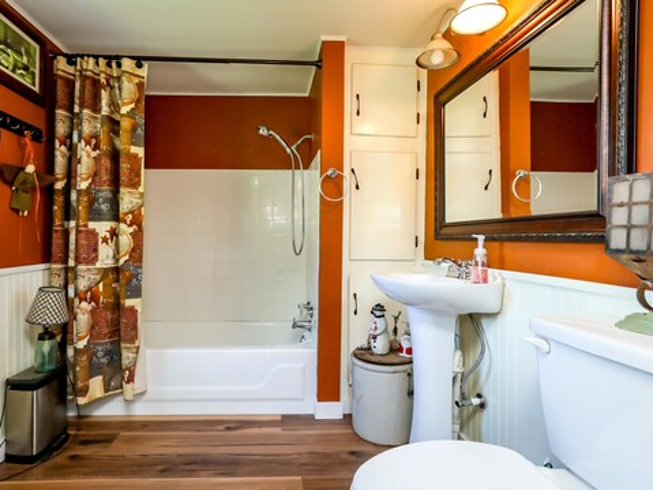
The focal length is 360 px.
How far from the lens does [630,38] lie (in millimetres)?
1046

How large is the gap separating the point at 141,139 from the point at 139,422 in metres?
1.66

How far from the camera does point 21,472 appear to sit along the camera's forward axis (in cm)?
152

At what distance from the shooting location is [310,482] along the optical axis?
63.0 inches

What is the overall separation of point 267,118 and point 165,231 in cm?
123

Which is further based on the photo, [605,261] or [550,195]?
[550,195]

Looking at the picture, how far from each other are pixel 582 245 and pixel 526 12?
94cm

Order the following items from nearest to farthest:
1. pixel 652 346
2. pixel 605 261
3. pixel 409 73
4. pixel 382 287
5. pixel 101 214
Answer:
pixel 652 346
pixel 605 261
pixel 382 287
pixel 101 214
pixel 409 73

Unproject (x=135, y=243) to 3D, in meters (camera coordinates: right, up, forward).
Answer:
(-1.12, 0.01, 1.98)

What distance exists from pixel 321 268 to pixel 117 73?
1639 mm

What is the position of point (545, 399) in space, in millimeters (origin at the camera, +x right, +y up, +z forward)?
(594, -422, 1040)

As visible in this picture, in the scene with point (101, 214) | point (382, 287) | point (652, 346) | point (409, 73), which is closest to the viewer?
point (652, 346)

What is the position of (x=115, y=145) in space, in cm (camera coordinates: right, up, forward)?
(-124, 58, 198)

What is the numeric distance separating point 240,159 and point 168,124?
63cm

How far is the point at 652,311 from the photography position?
0.90 metres

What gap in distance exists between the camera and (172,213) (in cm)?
276

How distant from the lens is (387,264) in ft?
7.37

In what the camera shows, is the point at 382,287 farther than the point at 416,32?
No

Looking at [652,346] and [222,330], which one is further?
[222,330]

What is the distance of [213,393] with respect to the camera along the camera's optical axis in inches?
83.6

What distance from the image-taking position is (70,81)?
75.4 inches

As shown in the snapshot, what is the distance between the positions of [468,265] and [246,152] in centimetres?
192

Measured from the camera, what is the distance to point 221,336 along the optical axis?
2.77m
